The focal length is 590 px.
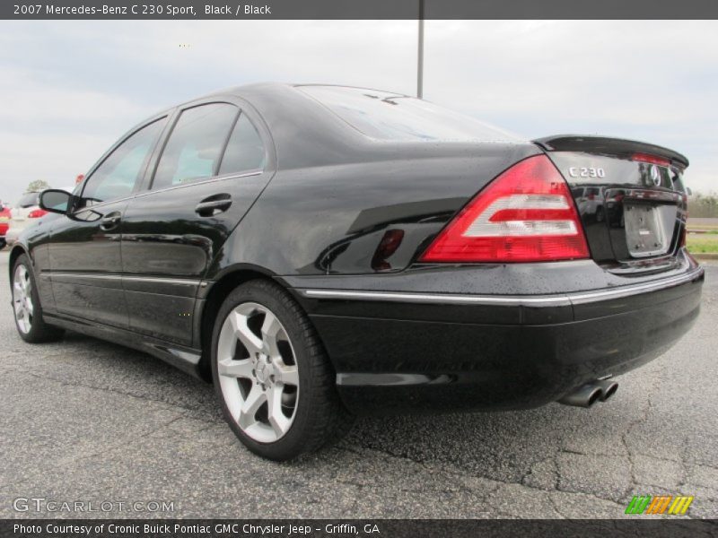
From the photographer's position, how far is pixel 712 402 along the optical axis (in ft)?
9.64

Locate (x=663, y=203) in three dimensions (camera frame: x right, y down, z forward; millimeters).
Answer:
(1173, -254, 2285)

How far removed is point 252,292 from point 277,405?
0.43 m

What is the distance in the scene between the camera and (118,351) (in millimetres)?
4027

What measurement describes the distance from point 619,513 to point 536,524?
29 centimetres

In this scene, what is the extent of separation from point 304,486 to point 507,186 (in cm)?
120

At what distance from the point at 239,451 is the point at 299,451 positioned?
343 millimetres

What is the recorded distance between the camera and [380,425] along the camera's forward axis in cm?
256

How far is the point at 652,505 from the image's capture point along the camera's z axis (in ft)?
6.28

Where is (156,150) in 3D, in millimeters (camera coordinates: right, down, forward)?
(-1071, -629, 3141)

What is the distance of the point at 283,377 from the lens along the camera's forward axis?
7.07 feet

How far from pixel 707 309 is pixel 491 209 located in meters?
5.08

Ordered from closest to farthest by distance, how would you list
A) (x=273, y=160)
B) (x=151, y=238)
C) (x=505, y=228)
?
(x=505, y=228), (x=273, y=160), (x=151, y=238)

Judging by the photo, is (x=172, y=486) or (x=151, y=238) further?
(x=151, y=238)

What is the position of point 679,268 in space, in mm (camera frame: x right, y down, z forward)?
(1265, -2, 2340)

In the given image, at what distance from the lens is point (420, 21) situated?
1181 centimetres

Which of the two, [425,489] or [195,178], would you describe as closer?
[425,489]

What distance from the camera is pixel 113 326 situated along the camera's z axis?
319 cm

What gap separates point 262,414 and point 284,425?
24 centimetres

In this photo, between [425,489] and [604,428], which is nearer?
[425,489]

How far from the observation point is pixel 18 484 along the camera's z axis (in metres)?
2.04

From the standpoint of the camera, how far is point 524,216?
1765 mm

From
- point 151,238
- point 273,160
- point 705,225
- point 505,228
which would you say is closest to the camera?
point 505,228
